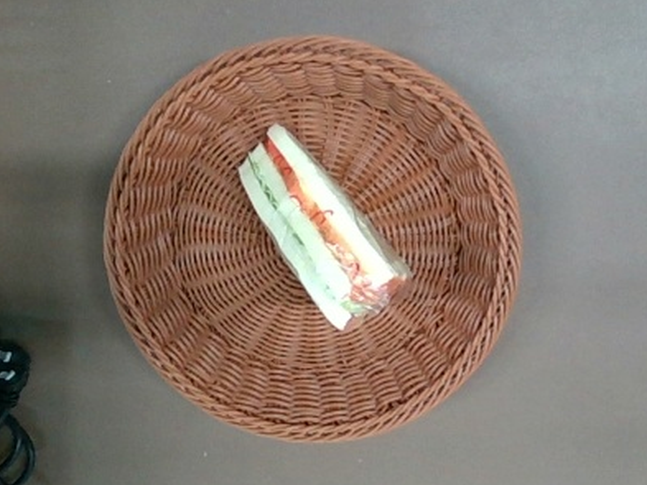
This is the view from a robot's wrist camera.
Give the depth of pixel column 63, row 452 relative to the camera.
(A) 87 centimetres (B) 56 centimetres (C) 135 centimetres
B

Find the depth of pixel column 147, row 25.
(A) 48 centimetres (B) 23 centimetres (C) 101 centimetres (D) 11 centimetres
A

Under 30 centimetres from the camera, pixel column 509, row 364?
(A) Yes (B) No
B

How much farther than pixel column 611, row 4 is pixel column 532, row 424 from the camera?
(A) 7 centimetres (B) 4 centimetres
A

